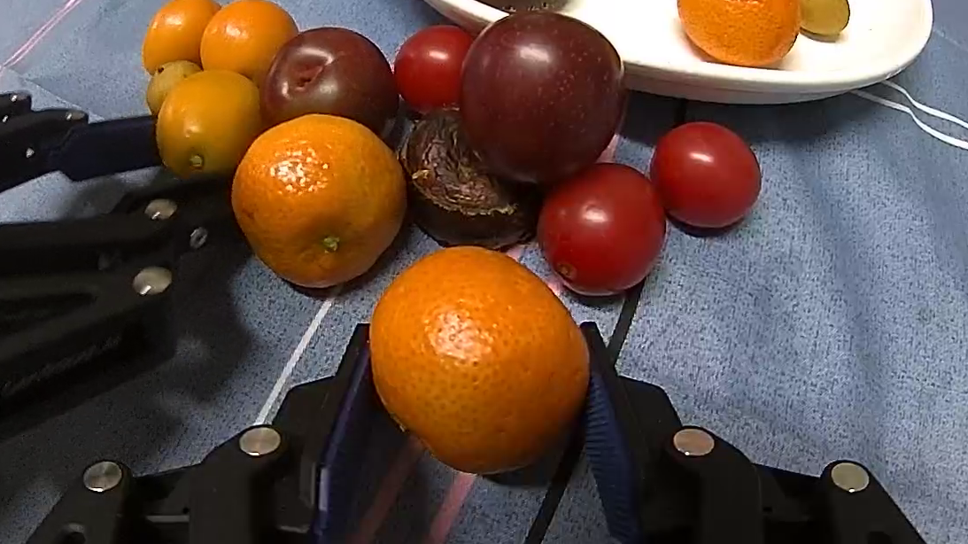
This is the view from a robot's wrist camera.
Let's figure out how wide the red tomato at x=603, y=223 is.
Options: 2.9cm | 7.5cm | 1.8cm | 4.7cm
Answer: 2.9cm
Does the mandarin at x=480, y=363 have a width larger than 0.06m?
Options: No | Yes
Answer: No
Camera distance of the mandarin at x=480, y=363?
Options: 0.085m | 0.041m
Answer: 0.085m
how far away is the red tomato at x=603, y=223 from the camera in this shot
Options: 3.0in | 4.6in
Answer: 4.6in
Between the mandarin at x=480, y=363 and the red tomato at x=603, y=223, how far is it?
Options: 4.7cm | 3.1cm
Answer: 4.7cm
